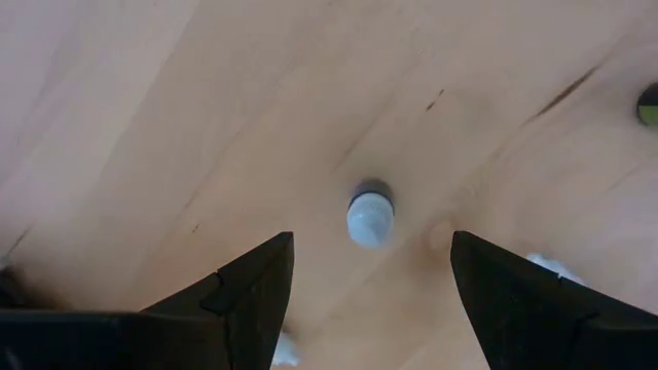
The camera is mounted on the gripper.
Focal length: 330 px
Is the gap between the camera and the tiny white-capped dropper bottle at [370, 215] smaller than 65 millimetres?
no
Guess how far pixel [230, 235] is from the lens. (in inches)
6.7 inches
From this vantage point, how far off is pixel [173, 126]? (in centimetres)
15.8 centimetres
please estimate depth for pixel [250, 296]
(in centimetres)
6.7 centimetres
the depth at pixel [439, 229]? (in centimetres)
15.4 centimetres
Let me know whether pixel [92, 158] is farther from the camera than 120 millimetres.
yes
